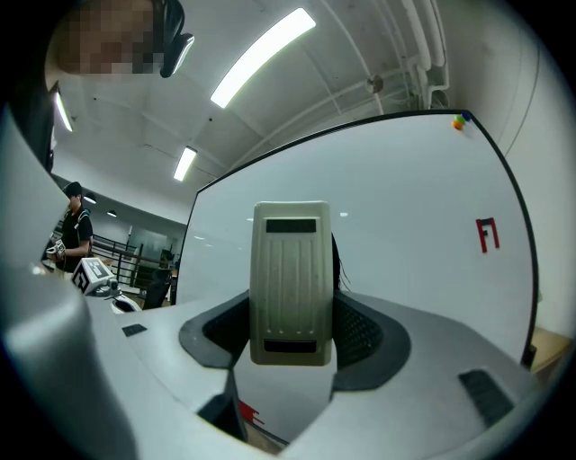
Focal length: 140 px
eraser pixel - (290,281)
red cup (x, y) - Not visible
